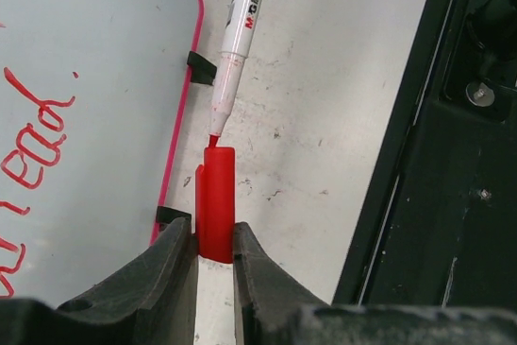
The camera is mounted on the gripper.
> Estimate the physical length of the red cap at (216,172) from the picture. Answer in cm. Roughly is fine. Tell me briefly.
close to 4 centimetres
